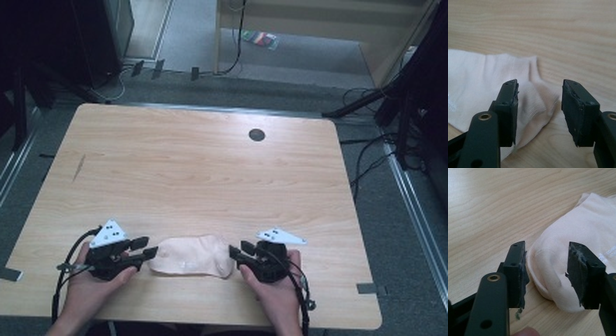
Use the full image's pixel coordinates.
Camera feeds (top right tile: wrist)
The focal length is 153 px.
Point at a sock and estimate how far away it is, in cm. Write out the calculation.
Pixel: (471, 84)
Edge pixels: (456, 128), (505, 54)
Apparent span = √((505 − 456)² + (128 − 54)²) = 89 px
Physical span ≈ 9.3 cm
Distance = focal length × physical span ÷ apparent span = 153 × 9.3 ÷ 89 = 16.0 cm
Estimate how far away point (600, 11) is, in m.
0.167
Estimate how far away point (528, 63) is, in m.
0.160
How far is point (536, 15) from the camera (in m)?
0.201
